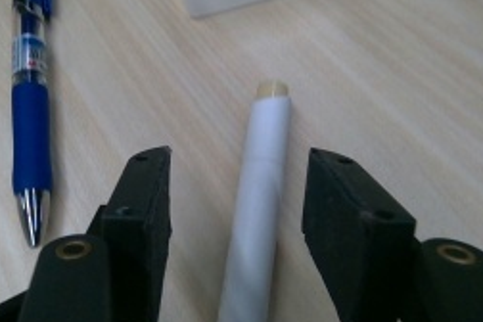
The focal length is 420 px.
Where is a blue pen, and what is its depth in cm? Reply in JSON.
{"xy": [29, 92], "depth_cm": 13.8}
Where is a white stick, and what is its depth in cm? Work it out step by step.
Location: (259, 207)
Opposite edges: (232, 228), (274, 234)
Size in the image = sqrt((274 - 232)^2 + (234 - 228)^2) = 42 px
Physical size ≈ 1.2 cm
Distance from the camera = focal length * physical size / size in the image = 420 * 1.2 / 42 = 12.0 cm
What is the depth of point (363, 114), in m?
0.139
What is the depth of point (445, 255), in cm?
6.5
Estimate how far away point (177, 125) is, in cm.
14.1
